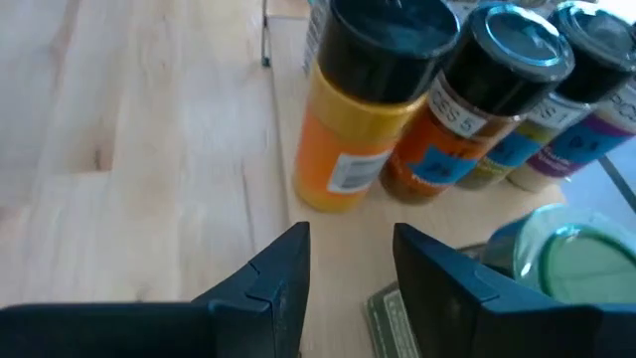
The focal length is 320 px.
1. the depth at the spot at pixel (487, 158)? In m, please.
0.184 m
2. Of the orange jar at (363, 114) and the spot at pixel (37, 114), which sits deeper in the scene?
the spot at pixel (37, 114)
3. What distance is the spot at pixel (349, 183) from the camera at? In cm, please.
15.7 cm
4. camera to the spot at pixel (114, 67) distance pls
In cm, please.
26.6 cm
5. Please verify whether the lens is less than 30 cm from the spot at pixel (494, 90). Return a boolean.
true
